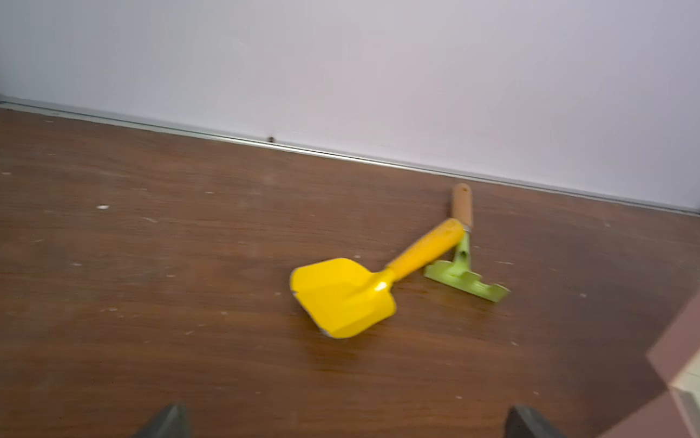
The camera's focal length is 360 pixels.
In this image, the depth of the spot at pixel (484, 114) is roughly 533 millimeters.
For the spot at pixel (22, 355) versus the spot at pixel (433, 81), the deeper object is the spot at pixel (433, 81).
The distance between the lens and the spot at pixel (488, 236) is 434 millimeters.
